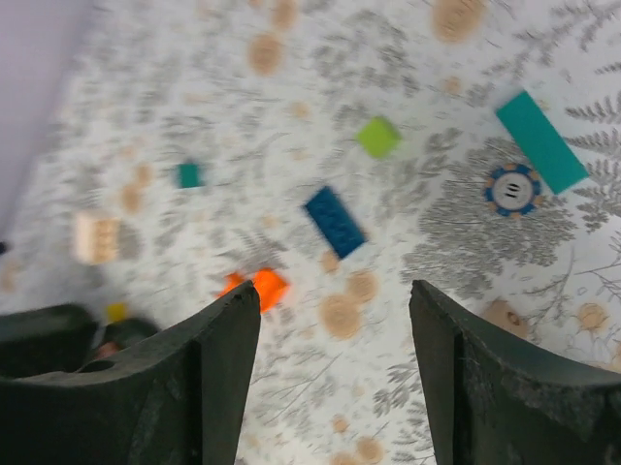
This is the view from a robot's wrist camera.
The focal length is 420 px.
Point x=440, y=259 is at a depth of 35.0 cm.
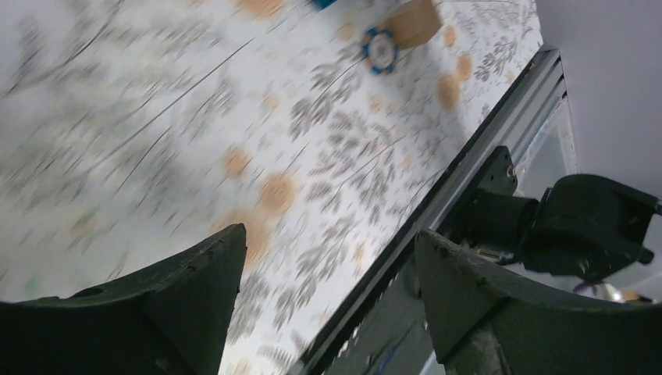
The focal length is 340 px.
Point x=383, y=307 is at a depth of 31.8 cm.
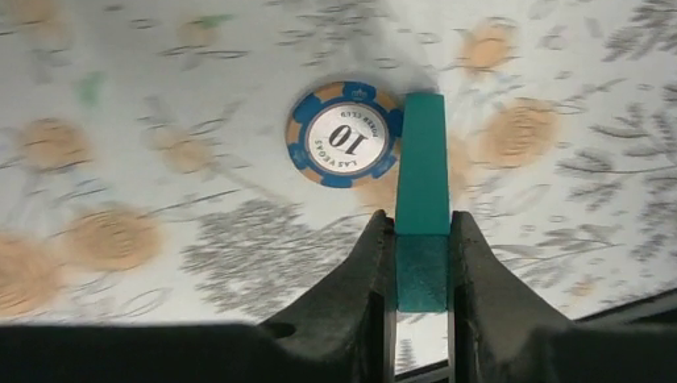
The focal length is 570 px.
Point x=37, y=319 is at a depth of 22.5 cm.
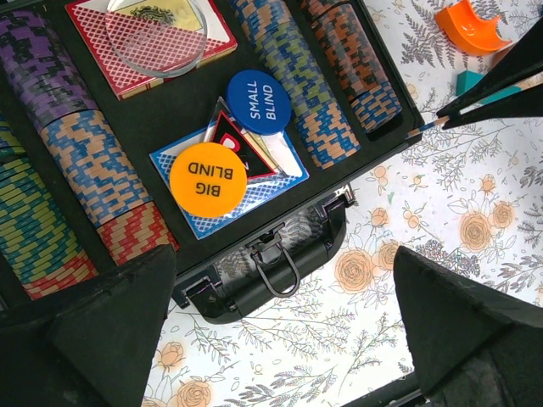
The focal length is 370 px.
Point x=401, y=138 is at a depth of 30.0 cm.
